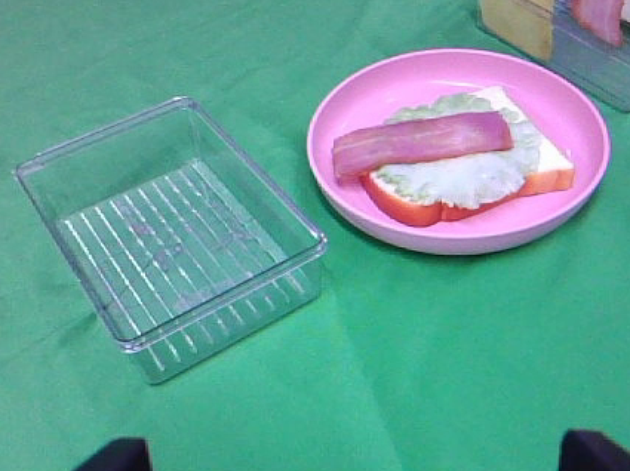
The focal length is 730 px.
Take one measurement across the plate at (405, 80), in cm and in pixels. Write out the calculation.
Physical size ≈ 20.8 cm
Opposite edges: (307, 151), (609, 151)
Size in pixels = 609 - 307 = 302 px
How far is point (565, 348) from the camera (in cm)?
43.2
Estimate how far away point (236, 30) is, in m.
0.683
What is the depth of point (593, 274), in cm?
46.8
